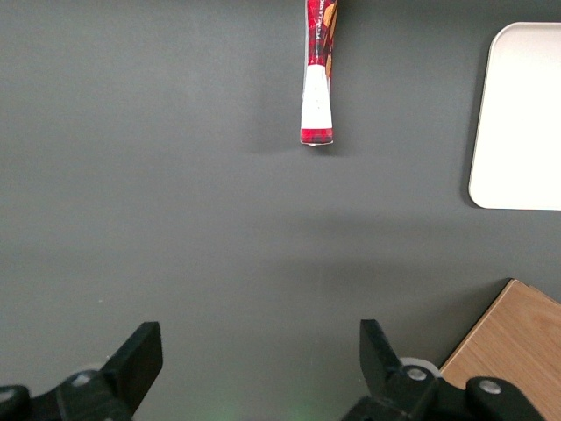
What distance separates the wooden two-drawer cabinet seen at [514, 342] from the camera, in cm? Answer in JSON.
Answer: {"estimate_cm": 50.5}
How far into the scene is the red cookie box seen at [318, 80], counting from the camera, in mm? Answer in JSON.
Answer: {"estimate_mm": 400}
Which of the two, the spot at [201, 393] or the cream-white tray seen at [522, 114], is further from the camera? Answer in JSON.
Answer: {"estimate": "spot at [201, 393]"}
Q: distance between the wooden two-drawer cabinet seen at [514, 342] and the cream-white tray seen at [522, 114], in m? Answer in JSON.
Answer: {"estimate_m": 0.341}
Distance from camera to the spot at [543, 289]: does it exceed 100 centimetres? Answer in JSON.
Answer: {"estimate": false}
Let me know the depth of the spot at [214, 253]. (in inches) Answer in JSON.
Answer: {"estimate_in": 22.3}
